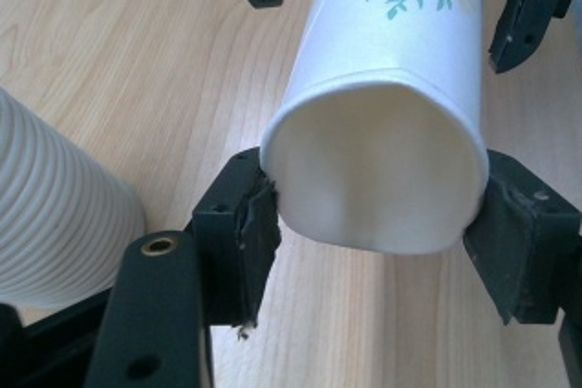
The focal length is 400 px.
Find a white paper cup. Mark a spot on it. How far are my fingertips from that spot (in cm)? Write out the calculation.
Where the fingertips would meet: at (379, 190), depth ≈ 11.2 cm
White paper cup: at (374, 150), depth ≈ 9.3 cm
Forward = object depth − fingertip depth = 9.3 − 11.2 = -1.9 cm
Right of the fingertips ≈ -0.3 cm
Down from the fingertips ≈ -0.9 cm
Straight-line distance = √(forward² + right² + down²) = √((-1.9)² + (-0.3)² + (-0.9)²) = 2.1 cm
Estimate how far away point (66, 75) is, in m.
0.256
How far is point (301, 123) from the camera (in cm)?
8.8
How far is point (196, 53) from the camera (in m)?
0.259
